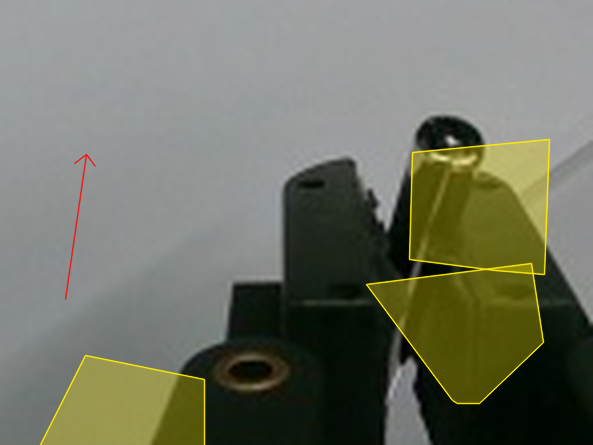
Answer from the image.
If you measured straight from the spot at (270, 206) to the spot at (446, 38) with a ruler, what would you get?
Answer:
approximately 6.2 cm
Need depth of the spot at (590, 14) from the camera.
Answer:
approximately 20.1 cm
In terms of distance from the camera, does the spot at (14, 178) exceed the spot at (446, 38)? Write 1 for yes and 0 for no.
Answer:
0
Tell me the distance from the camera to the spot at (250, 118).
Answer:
approximately 16.0 cm
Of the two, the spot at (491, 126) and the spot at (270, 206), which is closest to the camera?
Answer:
the spot at (270, 206)
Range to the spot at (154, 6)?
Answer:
approximately 17.1 cm
